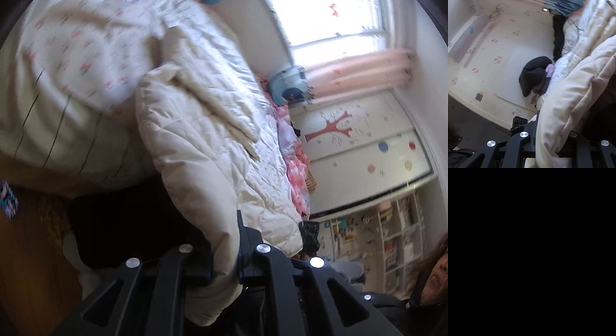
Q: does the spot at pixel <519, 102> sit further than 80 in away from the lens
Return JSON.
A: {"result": false}
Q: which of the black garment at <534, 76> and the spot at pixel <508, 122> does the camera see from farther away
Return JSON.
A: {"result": "spot at pixel <508, 122>"}
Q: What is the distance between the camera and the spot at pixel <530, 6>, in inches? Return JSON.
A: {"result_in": 53.5}
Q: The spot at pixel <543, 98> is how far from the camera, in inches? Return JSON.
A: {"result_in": 33.1}
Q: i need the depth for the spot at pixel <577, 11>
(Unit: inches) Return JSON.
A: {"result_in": 38.2}
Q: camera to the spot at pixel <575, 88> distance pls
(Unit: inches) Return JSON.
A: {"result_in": 3.4}
